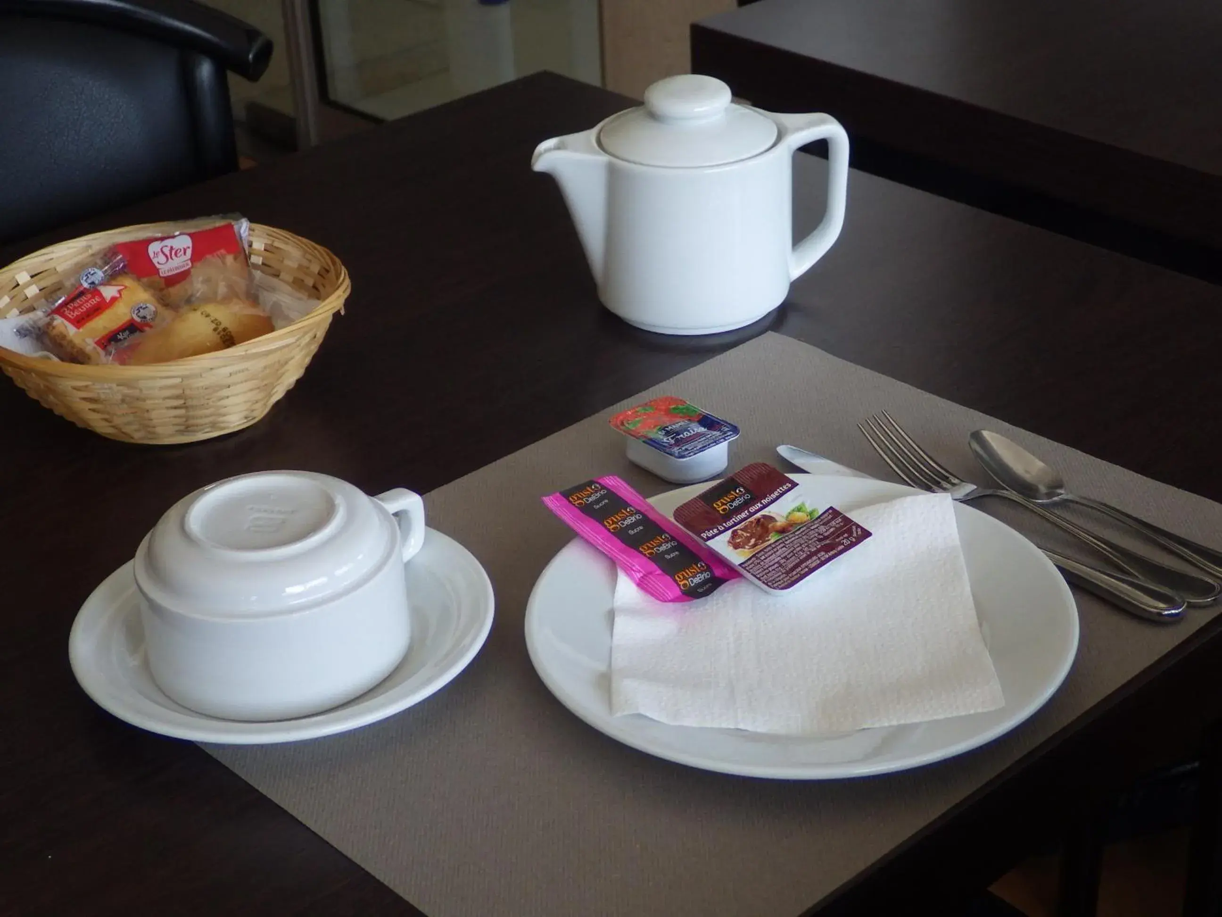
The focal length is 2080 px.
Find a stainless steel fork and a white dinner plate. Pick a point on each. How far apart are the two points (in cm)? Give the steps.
Stainless steel fork: at (1073, 570), depth ≈ 79.7 cm
White dinner plate: at (1000, 602), depth ≈ 77.3 cm
Gap across the image ≈ 3.4 cm
Depth gap = 79.7 - 77.3 = 2.4 cm
Total distance = √(gap across the image² + depth gap²) = √(3.4² + 2.4²) = 4.2 cm
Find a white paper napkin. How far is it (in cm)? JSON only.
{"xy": [816, 641], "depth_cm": 76.1}
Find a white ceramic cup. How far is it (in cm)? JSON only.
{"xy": [276, 593], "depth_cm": 70.3}
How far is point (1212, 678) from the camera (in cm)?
78.1
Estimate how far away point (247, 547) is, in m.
0.710
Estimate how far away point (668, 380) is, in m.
0.964
